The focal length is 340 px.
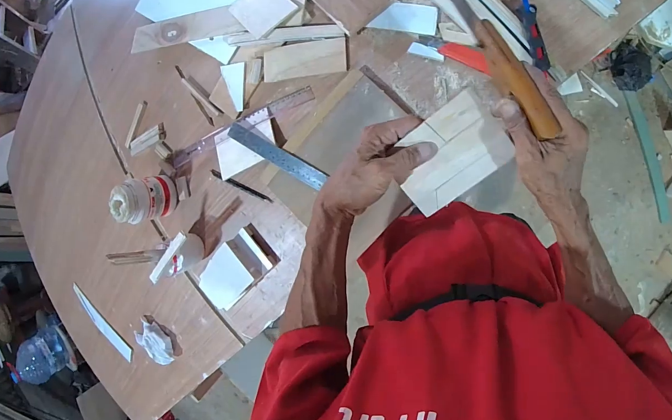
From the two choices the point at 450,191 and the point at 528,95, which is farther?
the point at 450,191

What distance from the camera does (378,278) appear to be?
47.4 centimetres

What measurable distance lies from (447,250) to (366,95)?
25.8cm

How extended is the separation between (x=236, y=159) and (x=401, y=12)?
0.36 metres

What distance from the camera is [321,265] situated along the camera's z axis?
366 millimetres

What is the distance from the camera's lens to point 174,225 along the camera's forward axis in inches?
25.74

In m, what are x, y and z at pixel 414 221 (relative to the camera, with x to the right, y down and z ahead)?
(0.137, 0.021, 0.583)

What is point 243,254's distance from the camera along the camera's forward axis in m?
0.59

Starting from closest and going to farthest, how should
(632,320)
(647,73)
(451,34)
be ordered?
(632,320) < (451,34) < (647,73)

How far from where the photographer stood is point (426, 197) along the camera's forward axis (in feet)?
1.17

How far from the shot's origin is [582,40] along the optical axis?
39.3cm

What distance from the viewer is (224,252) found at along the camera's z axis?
563mm

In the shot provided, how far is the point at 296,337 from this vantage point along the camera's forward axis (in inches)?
14.05

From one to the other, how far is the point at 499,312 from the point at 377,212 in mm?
269

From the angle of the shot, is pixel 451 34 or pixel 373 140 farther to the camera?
pixel 451 34

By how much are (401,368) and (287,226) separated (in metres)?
0.38

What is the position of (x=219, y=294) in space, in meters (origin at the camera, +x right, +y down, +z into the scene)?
(-0.225, 0.155, 0.599)

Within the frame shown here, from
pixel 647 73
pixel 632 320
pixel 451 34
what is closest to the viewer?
pixel 632 320

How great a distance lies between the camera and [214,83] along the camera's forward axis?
581mm

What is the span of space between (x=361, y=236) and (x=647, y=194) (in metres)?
1.38

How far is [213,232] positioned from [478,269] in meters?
0.48

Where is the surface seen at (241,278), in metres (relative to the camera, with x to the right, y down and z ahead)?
(-0.167, 0.116, 0.565)
